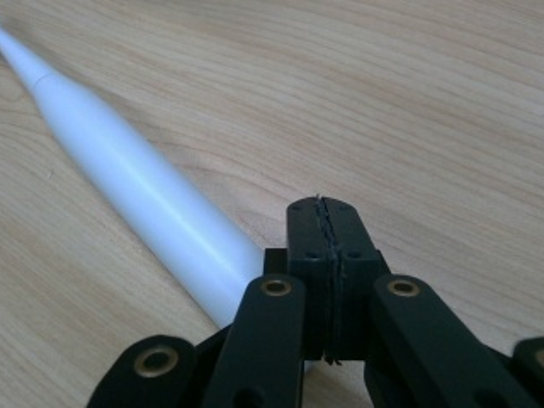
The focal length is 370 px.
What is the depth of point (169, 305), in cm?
12.5
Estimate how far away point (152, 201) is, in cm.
12.7
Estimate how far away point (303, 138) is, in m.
0.150
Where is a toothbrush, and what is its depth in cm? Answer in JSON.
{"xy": [201, 245], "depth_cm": 10.1}
